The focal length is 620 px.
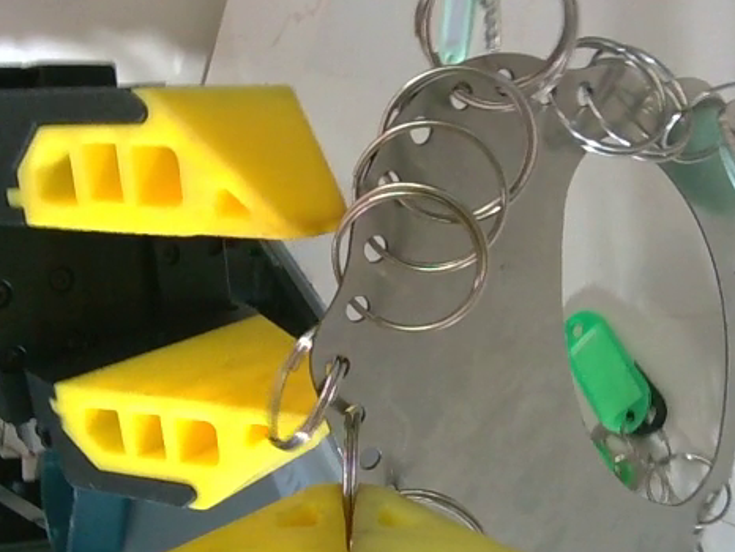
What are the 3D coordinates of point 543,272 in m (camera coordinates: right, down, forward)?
(0.039, -0.001, 0.140)

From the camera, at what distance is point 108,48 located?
2.017 ft

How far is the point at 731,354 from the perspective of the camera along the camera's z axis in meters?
0.18

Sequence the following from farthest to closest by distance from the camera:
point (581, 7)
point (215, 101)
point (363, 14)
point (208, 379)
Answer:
point (363, 14) > point (581, 7) > point (208, 379) > point (215, 101)

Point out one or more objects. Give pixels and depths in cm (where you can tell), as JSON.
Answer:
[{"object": "green-headed key", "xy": [608, 374], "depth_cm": 21.5}, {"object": "keyring", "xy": [502, 343]}]

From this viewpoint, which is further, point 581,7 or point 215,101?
point 581,7

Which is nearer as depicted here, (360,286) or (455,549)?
(455,549)

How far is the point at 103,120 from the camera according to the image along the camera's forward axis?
105mm

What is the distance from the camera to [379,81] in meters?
0.37

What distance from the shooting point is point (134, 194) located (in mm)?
106

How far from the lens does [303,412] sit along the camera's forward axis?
11.0 centimetres

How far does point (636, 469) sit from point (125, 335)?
0.17m

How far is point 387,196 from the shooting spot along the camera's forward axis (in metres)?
0.11

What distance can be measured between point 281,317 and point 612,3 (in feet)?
0.94

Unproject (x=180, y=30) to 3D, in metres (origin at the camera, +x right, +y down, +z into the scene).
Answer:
(-0.194, -0.254, 0.640)

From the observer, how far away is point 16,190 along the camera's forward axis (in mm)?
116

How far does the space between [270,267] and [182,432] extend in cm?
32.8

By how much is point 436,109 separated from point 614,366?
0.14 m
